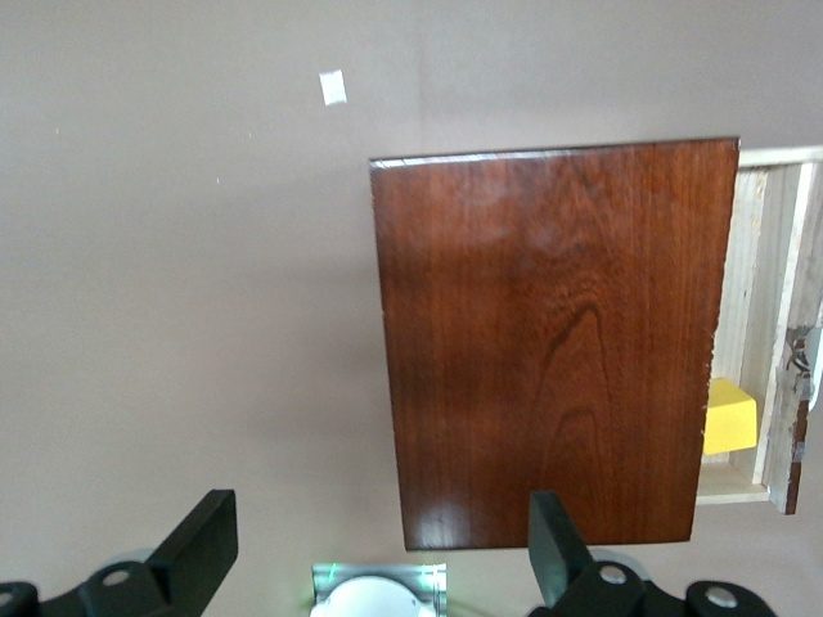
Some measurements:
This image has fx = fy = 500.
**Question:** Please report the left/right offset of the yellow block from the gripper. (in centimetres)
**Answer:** Right 29.5 cm.

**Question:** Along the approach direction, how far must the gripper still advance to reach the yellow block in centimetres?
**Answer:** 27.6 cm.

